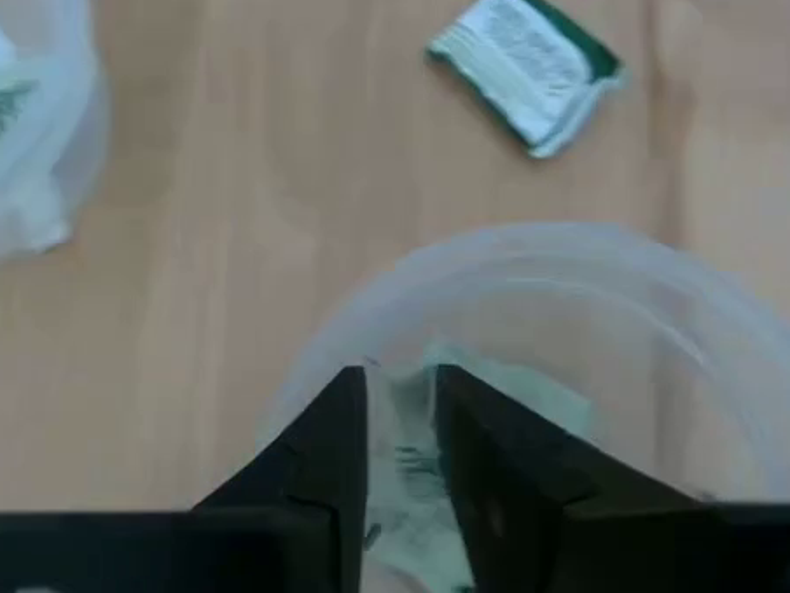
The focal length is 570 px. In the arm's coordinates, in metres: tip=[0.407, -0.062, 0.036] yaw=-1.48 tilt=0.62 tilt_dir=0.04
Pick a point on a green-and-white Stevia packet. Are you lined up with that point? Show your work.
Green-and-white Stevia packet: at (402, 462)
Where the gripper would land, going straight down: (378, 399)
Error right in the image ≈ 0.007 m
Error up in the image ≈ -0.016 m
Image right, in the arm's axes = (cos(yaw), sin(yaw)) = (cos(-1.48), sin(-1.48)) = (0.091, -0.996)
Image up, in the arm's axes = (-sin(yaw), cos(yaw)) = (0.996, 0.091)
Move = error right × image right + error up × image up = 0.007 × (0.091, -0.996) + (-0.016) × (0.996, 0.091) = (-0.015, -0.008) m
New position = tip + move = (0.407, -0.062) + (-0.015, -0.008) = (0.392, -0.070) m
Length of the move = √((-0.015)² + (-0.008)²) = 0.017 m
Lined up (within 0.02 m)? 0.017 < 0.02, so yes
